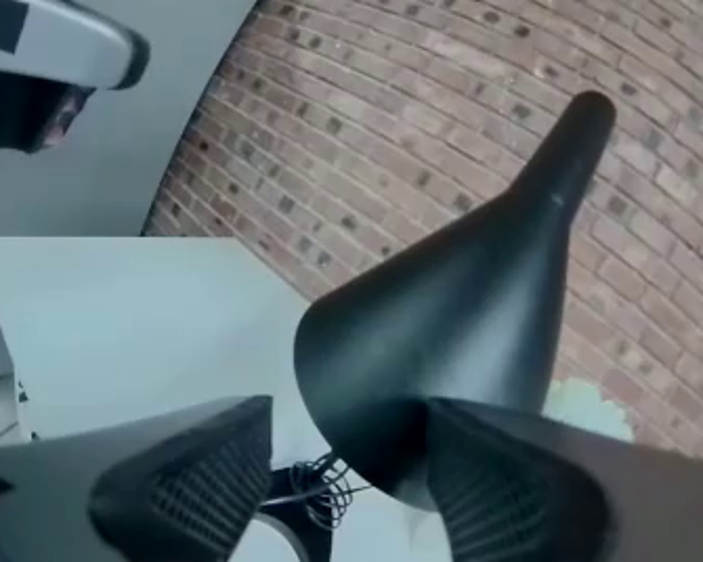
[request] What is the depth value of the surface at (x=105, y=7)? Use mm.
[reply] 393
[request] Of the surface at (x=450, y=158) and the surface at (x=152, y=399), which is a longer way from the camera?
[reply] surface at (x=450, y=158)
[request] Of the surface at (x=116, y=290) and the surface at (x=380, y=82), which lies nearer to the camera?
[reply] surface at (x=116, y=290)
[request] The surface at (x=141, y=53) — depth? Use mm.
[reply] 91
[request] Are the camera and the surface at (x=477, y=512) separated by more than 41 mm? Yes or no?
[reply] yes
